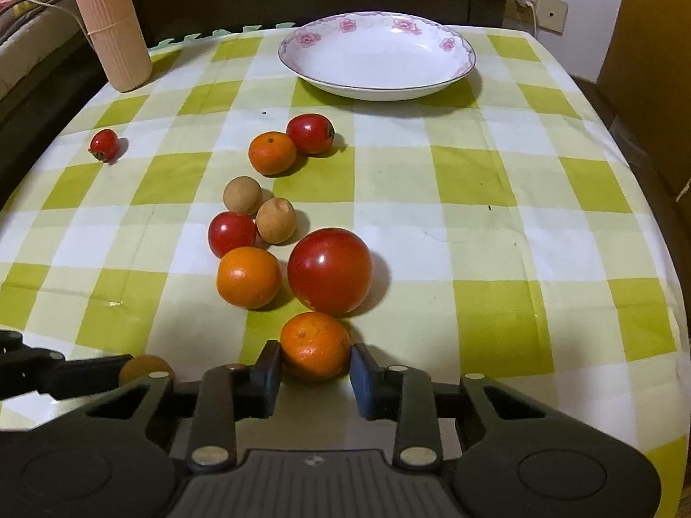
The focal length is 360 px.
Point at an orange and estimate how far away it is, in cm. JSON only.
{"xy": [314, 342], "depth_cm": 13.5}
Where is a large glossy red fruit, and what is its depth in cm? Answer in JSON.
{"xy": [330, 263], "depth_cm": 15.8}
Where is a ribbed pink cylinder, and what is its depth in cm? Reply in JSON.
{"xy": [126, 66], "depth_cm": 31.4}
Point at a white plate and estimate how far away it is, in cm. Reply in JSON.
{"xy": [362, 55], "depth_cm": 31.2}
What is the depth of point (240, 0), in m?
0.364
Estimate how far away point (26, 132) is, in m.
0.286
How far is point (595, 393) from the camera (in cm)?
13.8
